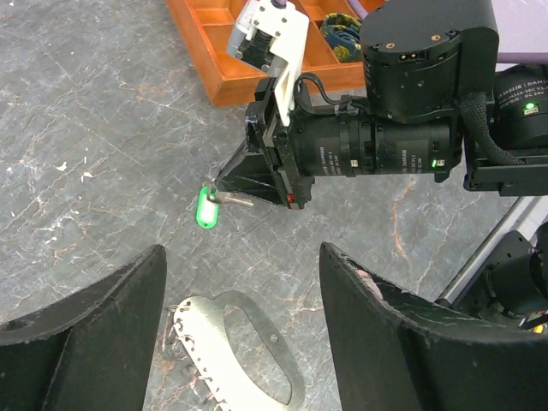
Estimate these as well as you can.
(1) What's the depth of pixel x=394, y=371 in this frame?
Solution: That's 8 cm.
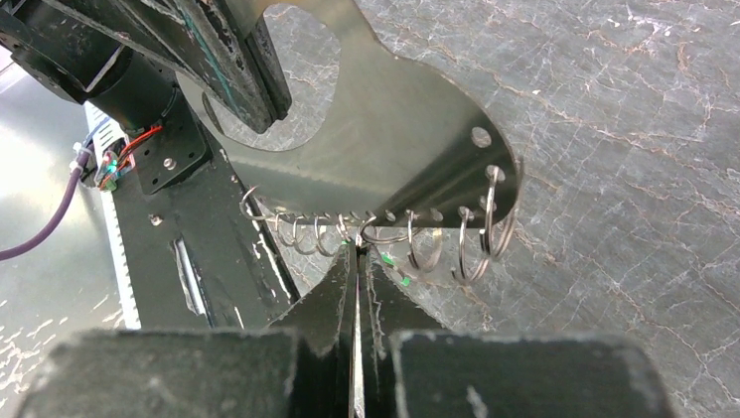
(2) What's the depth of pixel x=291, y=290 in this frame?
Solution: That's 29 cm.
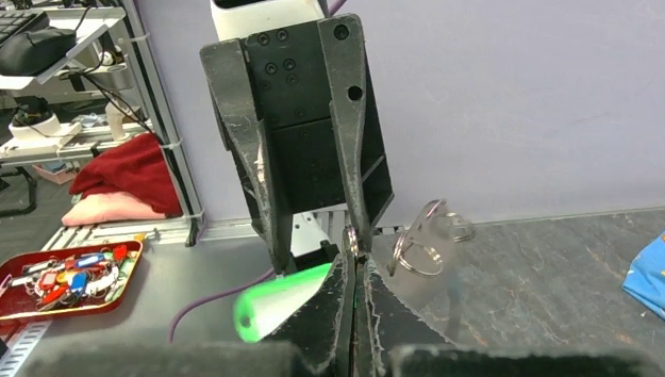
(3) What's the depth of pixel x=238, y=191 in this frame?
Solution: That's 85 cm.
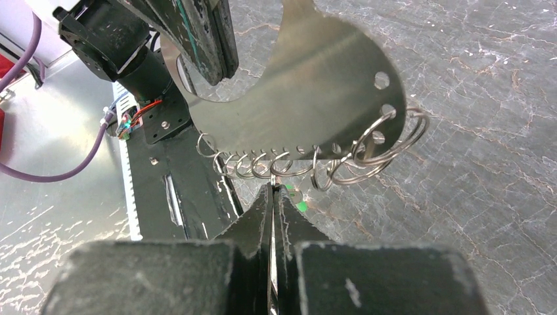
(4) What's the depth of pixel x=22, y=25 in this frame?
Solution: That's 55 cm.
